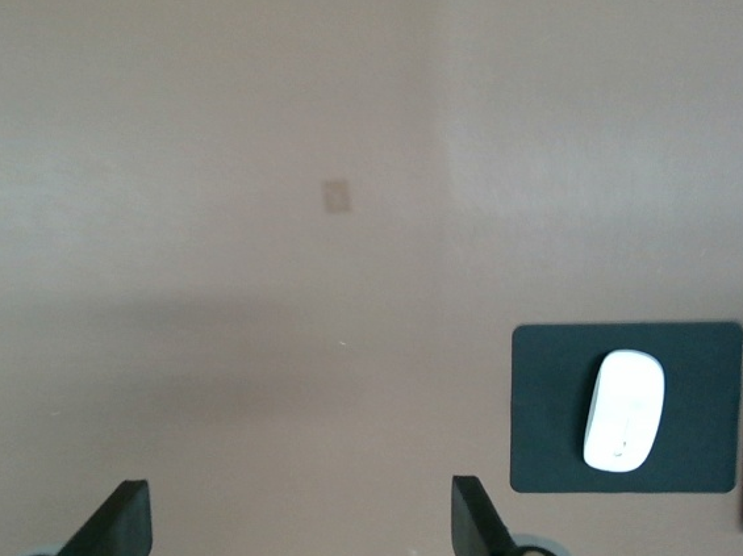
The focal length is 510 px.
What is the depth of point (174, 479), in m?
0.50
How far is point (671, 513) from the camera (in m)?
0.48
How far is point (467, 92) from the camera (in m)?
0.44
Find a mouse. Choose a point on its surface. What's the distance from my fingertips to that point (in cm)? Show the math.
Where the fingertips would meet: at (303, 487), depth ≈ 16.4 cm
Mouse: at (627, 400), depth ≈ 44.9 cm
Forward = object depth - fingertip depth = 44.9 - 16.4 = 28.5 cm
Right of the fingertips ≈ 27.0 cm
Down from the fingertips ≈ 3.1 cm
Total distance = √(forward² + right² + down²) = √(28.5² + 27.0² + 3.1²) = 39.4 cm
